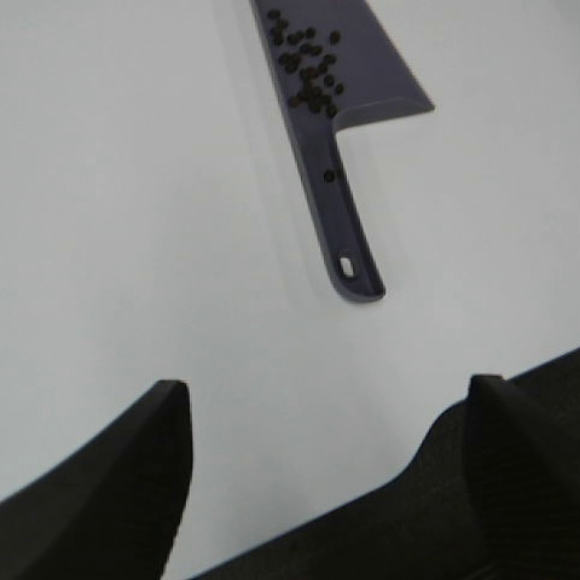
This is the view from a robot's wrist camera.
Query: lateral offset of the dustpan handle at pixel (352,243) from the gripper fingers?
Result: Right by 0.8 inches.
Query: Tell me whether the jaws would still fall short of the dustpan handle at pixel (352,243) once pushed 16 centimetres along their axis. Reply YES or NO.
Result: YES.
